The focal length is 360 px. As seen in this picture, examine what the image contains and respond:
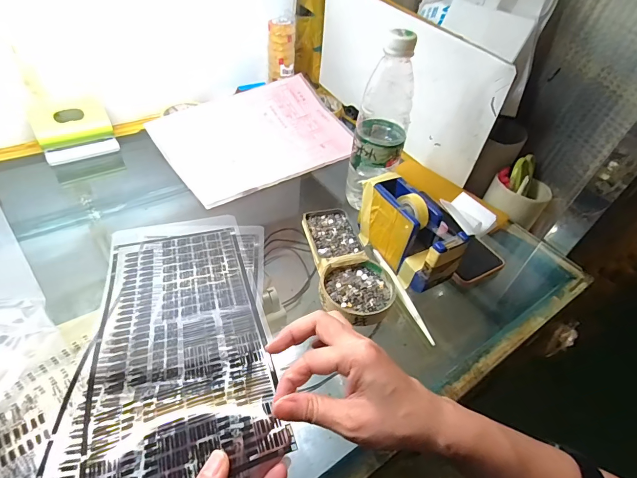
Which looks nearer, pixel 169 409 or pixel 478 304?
pixel 169 409

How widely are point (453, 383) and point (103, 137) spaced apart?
60.1 cm

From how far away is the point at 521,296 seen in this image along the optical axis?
57.8 cm

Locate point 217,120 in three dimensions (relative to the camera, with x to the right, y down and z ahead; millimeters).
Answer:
(-178, -209, 636)

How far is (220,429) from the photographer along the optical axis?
0.255 m

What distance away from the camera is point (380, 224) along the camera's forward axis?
0.440 m

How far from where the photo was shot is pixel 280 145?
600mm

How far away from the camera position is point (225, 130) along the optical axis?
0.625 meters

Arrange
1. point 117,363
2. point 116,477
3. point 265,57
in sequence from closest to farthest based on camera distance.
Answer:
point 116,477 < point 117,363 < point 265,57

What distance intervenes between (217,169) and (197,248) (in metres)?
0.169

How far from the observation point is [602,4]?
1.502 feet

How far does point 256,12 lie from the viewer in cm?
63.9

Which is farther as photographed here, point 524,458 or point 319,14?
point 319,14

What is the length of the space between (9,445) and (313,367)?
248 mm

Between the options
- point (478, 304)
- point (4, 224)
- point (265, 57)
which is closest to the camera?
point (4, 224)

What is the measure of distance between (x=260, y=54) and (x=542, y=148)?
52.2cm

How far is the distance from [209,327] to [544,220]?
1.742 ft

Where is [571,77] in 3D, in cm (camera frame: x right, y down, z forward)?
(35.6, -22.6, 50.5)

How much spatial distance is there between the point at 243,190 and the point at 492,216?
1.159 feet

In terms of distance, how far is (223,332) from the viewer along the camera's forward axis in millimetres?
328

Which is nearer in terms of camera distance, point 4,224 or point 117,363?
point 117,363

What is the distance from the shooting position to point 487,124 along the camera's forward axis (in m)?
0.500

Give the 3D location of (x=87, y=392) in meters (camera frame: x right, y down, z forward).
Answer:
(-0.177, 0.118, 0.276)
